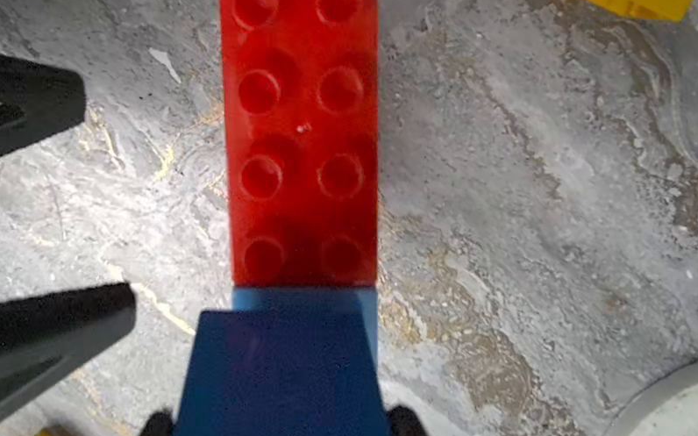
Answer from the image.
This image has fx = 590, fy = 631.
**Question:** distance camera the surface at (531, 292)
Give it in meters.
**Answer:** 0.243 m.

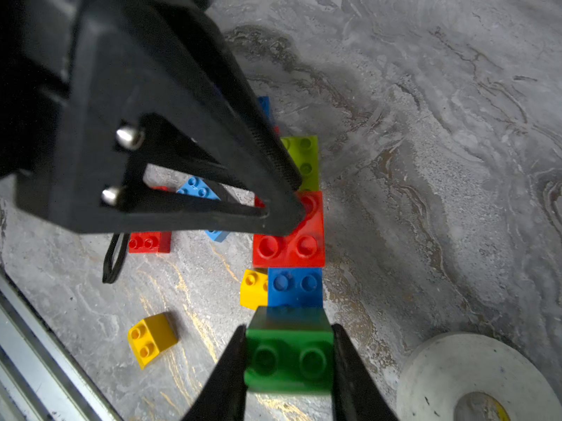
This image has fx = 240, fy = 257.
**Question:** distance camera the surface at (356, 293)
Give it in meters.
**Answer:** 0.220 m.

